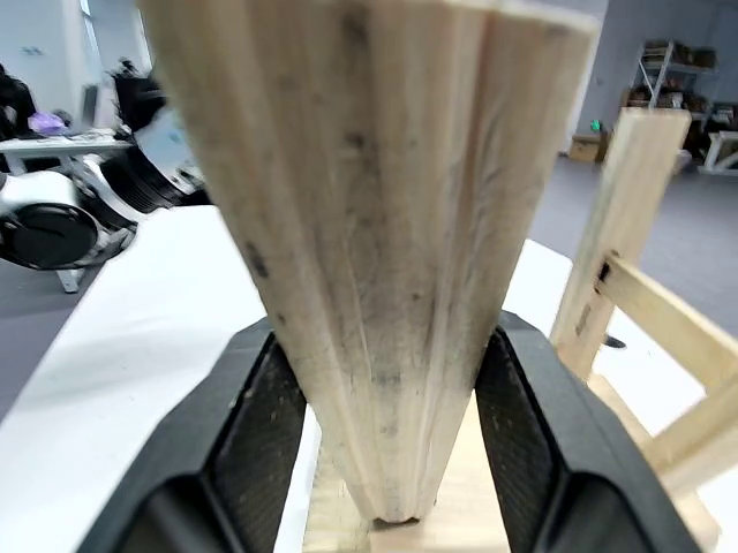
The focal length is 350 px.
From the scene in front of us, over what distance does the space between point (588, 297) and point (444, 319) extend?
0.680ft

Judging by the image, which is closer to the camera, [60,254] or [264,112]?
[264,112]

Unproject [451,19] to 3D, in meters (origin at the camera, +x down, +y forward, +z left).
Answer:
(-0.029, 0.037, -0.007)

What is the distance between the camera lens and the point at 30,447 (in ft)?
0.901

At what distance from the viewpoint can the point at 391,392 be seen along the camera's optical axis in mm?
78

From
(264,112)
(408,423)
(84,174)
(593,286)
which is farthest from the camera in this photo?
(84,174)

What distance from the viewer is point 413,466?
10.9cm

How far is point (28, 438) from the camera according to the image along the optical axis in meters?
0.282

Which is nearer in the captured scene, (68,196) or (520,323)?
(520,323)

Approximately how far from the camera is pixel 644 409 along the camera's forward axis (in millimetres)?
299

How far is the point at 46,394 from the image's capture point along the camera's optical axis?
322 millimetres

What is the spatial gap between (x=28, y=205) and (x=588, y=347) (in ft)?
1.438

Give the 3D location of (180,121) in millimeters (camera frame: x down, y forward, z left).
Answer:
(-21, 43, 25)

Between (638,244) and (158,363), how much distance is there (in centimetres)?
42.2

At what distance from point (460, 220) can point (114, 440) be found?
344 mm

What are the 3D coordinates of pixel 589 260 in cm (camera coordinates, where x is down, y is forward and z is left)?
(-2.0, 22.1, -13.0)

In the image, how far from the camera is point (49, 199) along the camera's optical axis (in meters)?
0.279

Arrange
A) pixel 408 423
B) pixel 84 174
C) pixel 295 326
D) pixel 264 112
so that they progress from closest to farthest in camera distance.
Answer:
pixel 264 112 < pixel 295 326 < pixel 408 423 < pixel 84 174

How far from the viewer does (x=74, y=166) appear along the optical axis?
30.6cm

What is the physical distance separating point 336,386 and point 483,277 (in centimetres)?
4.0

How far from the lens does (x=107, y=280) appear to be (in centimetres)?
50.9

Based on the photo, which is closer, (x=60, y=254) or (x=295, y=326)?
(x=295, y=326)
